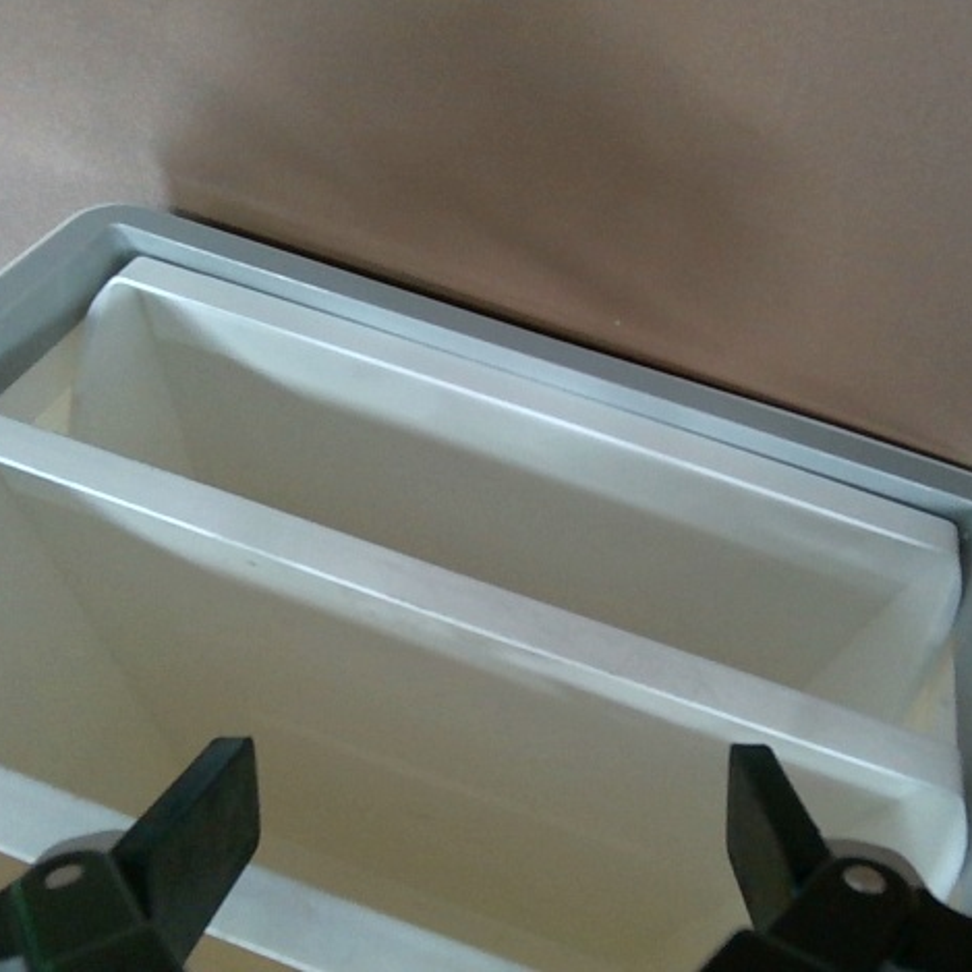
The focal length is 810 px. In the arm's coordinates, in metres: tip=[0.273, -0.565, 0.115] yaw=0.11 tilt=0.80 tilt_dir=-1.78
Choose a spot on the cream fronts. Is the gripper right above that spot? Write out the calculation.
Cream fronts: pixel (494, 599)
Spot straight below the gripper: (539, 650)
Gap right in the image ≈ -0.012 m
Gap up in the image ≈ 0.005 m
Image right, in the arm's axes = (cos(yaw), sin(yaw)) = (cos(0.11), sin(0.11)) = (0.994, 0.110)
Image up, in the arm's axes = (-sin(yaw), cos(yaw)) = (-0.110, 0.994)
Move = gap right × image right + gap up × image up = -0.012 × (0.994, 0.110) + 0.005 × (-0.110, 0.994) = (-0.012, 0.004) m
Target = tip + move = (0.273, -0.565) + (-0.012, 0.004) = (0.261, -0.561) m
Distance to move = √((-0.012)² + 0.004²) = 0.013 m
Lined up (within 0.02 m)? 0.013 < 0.02, so yes
